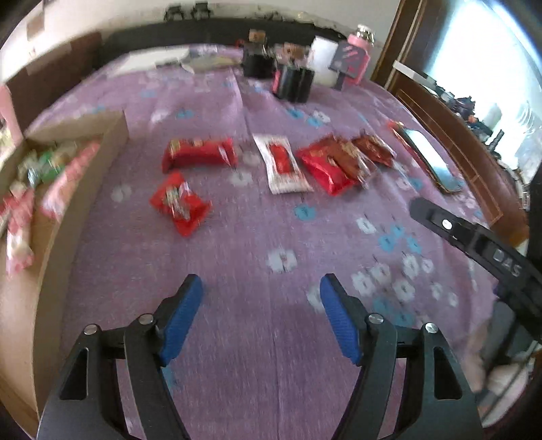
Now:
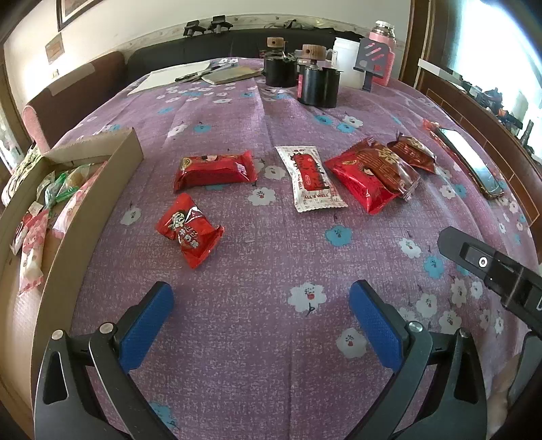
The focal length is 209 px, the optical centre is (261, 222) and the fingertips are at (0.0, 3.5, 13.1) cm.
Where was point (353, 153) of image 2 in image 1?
[320, 145]
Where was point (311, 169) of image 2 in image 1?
[283, 157]
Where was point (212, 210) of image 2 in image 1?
[199, 188]
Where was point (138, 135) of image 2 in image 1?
[126, 118]
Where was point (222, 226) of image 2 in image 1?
[210, 201]
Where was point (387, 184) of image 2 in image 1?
[347, 173]
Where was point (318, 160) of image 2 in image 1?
[289, 150]
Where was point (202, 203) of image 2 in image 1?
[189, 182]
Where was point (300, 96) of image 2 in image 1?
[275, 91]
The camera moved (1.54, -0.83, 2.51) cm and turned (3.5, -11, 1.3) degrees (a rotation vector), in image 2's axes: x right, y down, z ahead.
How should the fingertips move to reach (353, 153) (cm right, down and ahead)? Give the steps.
Same point in image 1: (320, 145)
Lens distortion: too large to triangulate
Estimated depth ≈ 17.5 cm
Right of the camera ≈ 8.7 cm
Down from the camera ≈ -6.5 cm
Offset = (right, down, depth) - fingertips = (8.7, -6.5, 17.5) - (0.0, 3.5, 13.1) = (8.7, -10.0, 4.4) cm
Would the fingertips close on that exact spot? no
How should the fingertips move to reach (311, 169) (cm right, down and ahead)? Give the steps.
Same point in image 1: (283, 157)
Lens distortion: too large to triangulate
Estimated depth ≈ 15.5 cm
Right of the camera ≈ 3.9 cm
Down from the camera ≈ -4.1 cm
Offset = (right, down, depth) - fingertips = (3.9, -4.1, 15.5) - (0.0, 3.5, 13.1) = (3.9, -7.6, 2.4) cm
Would the fingertips close on that exact spot? no
